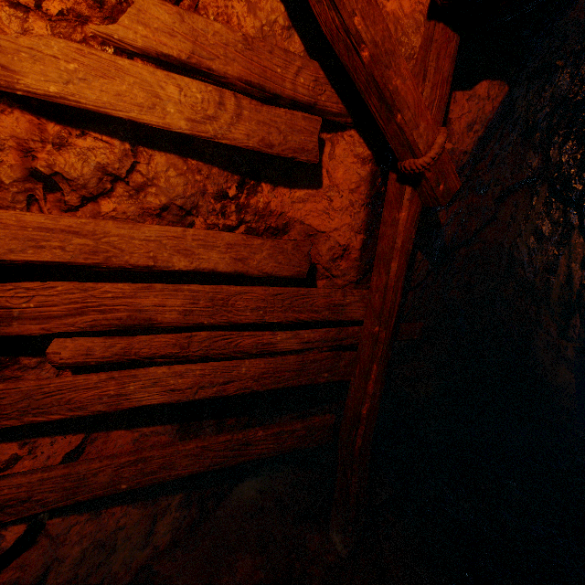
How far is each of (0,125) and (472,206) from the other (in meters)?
3.46

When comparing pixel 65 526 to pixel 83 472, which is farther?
pixel 65 526

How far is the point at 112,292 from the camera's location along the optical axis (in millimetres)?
1480

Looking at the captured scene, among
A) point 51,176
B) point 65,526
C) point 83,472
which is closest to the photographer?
point 51,176

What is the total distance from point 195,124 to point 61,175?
701 mm

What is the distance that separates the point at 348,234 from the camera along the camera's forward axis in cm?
219

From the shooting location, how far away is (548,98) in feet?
8.98

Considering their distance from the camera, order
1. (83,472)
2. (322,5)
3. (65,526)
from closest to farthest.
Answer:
(322,5) < (83,472) < (65,526)

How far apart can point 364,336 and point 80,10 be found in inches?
85.9

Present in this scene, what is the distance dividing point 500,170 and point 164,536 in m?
4.36

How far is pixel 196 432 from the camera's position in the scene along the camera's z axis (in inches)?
92.0

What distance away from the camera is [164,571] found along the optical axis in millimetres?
2066

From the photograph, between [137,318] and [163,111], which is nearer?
[163,111]

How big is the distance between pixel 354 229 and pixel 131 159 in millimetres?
1472

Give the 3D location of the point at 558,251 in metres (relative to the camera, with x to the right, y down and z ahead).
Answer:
(3.25, -0.50, 3.58)

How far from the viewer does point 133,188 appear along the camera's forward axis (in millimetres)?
1602

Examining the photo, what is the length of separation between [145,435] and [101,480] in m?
0.45

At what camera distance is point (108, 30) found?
1237 mm

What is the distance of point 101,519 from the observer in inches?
76.7

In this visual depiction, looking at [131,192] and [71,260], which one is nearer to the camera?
[71,260]

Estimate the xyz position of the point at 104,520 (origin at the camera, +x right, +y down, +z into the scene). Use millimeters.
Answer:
(-1262, 1532, 1965)

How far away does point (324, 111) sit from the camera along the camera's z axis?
1726 mm

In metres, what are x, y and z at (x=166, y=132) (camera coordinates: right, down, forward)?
(-0.67, -0.86, 1.56)
